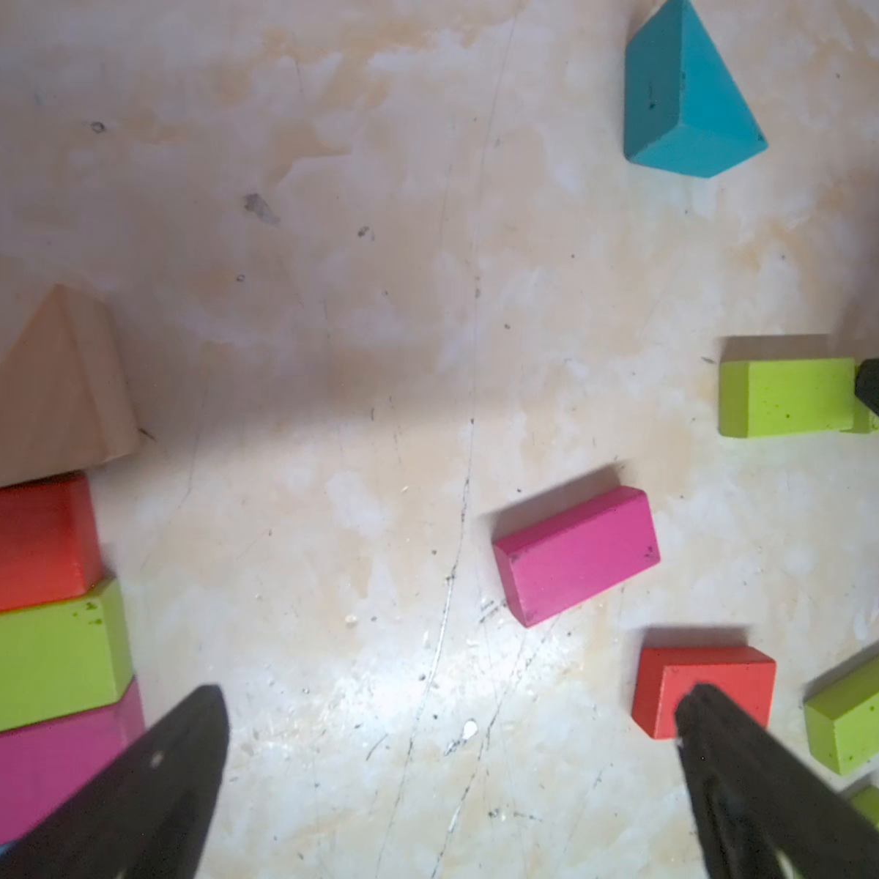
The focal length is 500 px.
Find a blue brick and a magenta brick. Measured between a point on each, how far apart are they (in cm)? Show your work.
Blue brick: at (691, 126), depth ≈ 16.6 cm
Magenta brick: at (564, 559), depth ≈ 17.8 cm
Difference in the image plane ≈ 14.4 cm
Depth difference = 17.8 − 16.6 = 1.2 cm
Total distance = √(difference in the image plane² + depth difference²) = √(14.4² + 1.2²) = 14.4 cm
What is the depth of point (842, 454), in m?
0.237
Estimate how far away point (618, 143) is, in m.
0.190
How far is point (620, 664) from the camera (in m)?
0.207
